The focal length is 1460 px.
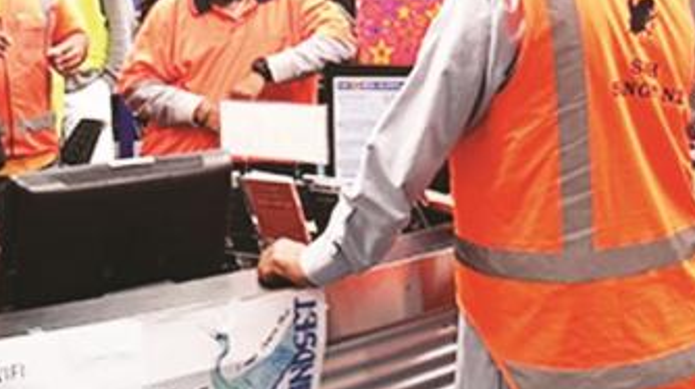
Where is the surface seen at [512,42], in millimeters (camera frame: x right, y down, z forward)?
(195, -179, 1737)

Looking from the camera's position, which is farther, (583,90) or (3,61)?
(3,61)

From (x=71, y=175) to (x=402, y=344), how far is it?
0.55m

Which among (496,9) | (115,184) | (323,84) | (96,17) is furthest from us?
(96,17)

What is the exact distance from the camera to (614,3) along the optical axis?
5.88 ft

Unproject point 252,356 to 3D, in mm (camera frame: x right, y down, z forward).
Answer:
(-124, 212, 1902)

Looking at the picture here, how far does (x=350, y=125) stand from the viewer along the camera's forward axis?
321 centimetres

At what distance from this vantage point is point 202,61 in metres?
3.67

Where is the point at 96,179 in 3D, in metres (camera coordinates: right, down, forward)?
(-0.36, -0.02, 2.07)

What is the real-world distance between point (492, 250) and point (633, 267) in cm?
17

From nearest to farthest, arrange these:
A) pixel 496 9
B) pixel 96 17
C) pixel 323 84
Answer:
pixel 496 9
pixel 323 84
pixel 96 17

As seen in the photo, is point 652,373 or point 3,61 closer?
point 652,373

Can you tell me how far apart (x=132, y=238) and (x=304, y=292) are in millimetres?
311

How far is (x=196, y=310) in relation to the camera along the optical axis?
185cm

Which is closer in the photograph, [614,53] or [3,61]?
[614,53]

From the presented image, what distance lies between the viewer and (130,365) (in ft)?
5.84

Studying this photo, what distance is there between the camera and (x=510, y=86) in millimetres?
1764

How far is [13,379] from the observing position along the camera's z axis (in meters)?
1.69

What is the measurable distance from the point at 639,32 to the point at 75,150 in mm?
1813

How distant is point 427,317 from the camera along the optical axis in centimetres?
222

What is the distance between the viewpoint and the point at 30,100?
3791 millimetres

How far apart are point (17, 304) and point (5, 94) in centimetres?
172

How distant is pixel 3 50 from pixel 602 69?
86.4 inches
